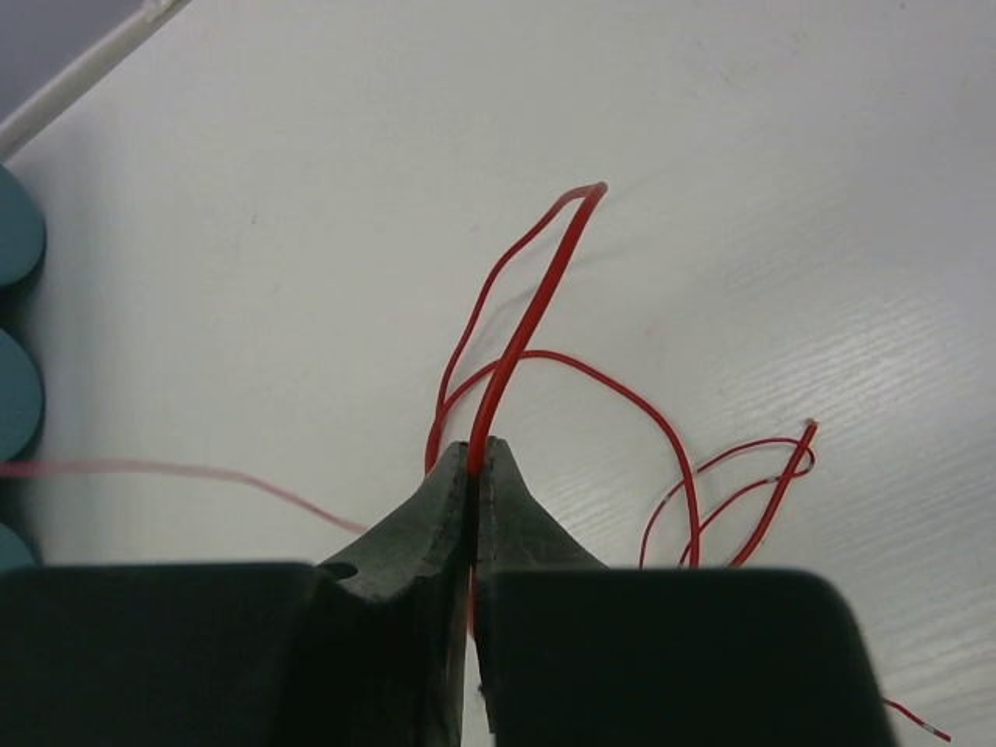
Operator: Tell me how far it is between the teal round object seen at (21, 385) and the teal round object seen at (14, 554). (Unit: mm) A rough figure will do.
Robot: 102 millimetres
